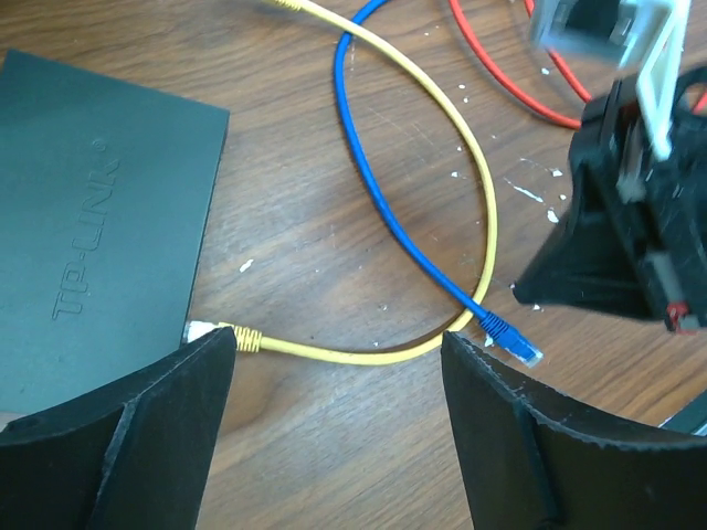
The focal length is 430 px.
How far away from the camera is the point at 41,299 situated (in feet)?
0.605

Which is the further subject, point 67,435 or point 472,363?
point 472,363

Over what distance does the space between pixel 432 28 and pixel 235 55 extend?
0.469 ft

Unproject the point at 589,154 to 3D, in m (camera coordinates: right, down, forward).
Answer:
(0.090, -0.045, 0.167)

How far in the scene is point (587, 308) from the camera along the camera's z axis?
0.771 feet

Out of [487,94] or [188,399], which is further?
[487,94]

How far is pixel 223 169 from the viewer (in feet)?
0.799

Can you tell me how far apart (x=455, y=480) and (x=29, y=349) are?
23.5cm

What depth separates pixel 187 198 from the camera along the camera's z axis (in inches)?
8.30

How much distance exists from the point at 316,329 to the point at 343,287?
1.16 inches

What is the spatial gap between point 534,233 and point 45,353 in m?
0.295

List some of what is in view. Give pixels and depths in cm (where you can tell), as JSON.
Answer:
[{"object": "switch", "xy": [99, 221], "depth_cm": 19.6}, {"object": "plug", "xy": [204, 328]}, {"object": "yellow cable", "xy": [492, 222]}]

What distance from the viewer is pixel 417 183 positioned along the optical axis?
0.283 m

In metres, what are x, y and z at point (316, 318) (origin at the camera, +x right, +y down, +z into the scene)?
(-0.025, 0.029, 0.249)

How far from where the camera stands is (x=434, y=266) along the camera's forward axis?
0.902ft

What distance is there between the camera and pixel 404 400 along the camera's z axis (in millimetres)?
259

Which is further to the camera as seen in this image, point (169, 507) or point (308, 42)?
point (308, 42)

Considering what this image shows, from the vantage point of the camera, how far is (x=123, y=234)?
199mm
